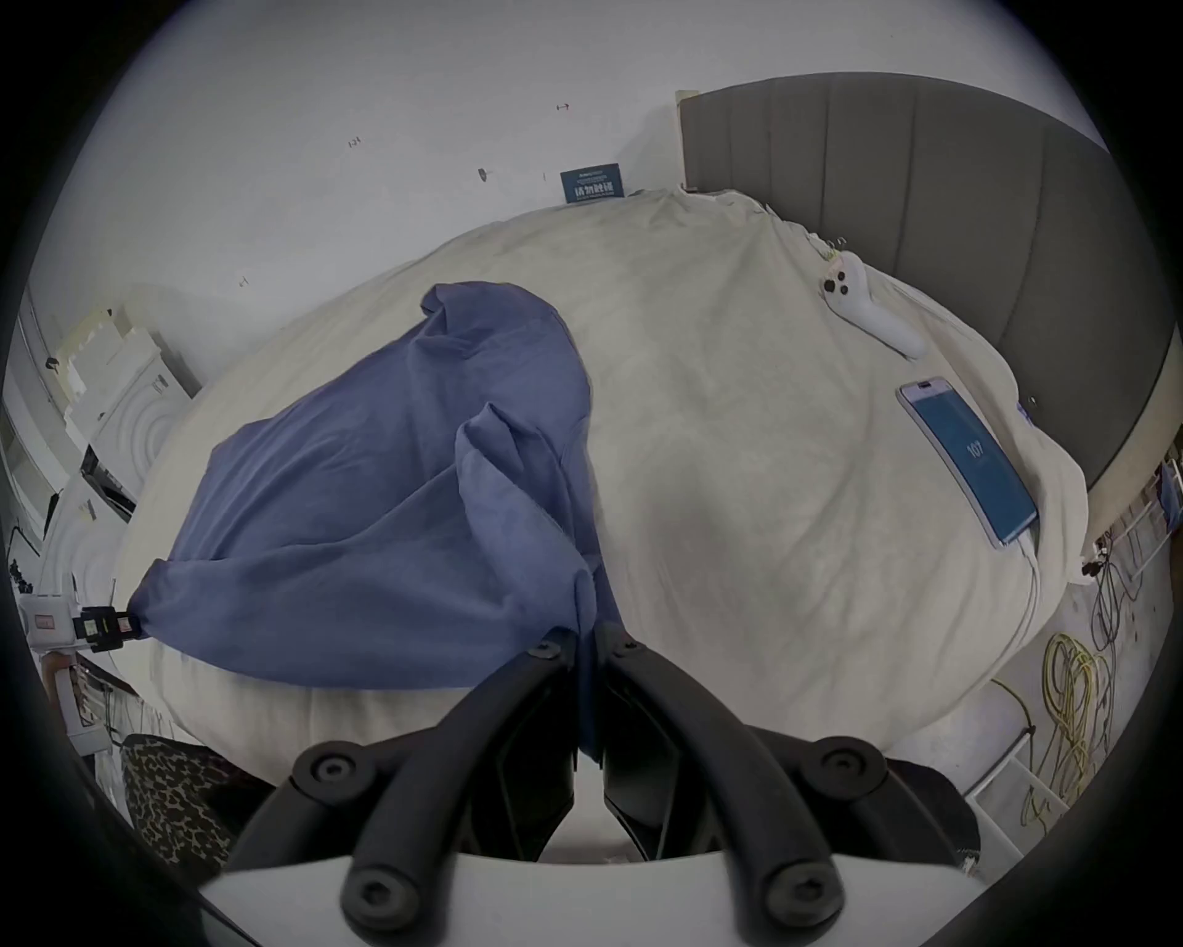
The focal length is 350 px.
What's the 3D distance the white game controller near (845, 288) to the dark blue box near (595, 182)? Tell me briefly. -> About 93 centimetres.
